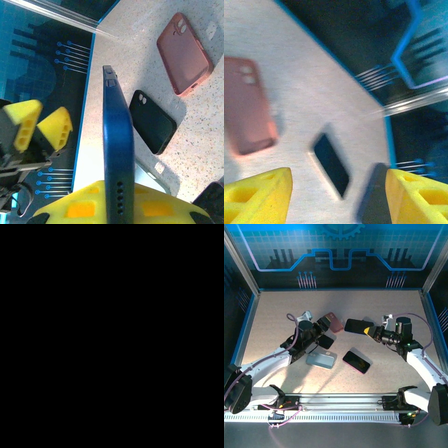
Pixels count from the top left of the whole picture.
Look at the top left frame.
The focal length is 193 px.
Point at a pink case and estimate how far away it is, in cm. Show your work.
Location: (185, 53)
Endpoints: (163, 64), (200, 43)
Apparent span = √((200 - 163)² + (64 - 43)²) = 43 px
True span ≈ 7.6 cm
Depth = focal length × true span / apparent span = 193 × 7.6 / 43 = 34.1 cm
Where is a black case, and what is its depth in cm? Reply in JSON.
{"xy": [154, 122], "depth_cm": 37.3}
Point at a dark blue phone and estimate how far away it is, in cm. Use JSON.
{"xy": [117, 148], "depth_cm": 4.9}
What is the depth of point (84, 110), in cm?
85.4
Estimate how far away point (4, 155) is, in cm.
23.7
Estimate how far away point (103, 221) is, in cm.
5.8
